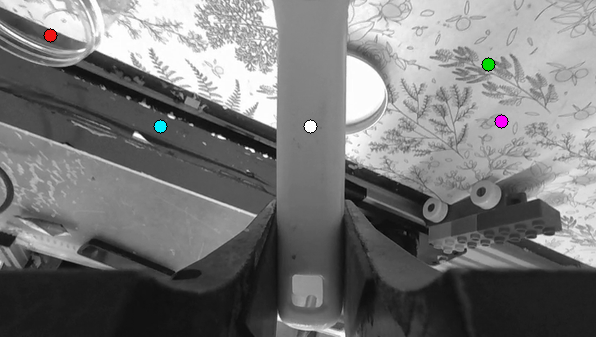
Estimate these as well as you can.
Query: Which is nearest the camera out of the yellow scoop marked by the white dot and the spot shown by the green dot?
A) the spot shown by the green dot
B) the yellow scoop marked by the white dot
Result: B
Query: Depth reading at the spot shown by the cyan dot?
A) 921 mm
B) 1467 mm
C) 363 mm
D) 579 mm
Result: C
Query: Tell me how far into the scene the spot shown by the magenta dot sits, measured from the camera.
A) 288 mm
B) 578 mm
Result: A
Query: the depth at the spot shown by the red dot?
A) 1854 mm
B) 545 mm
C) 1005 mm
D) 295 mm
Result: D
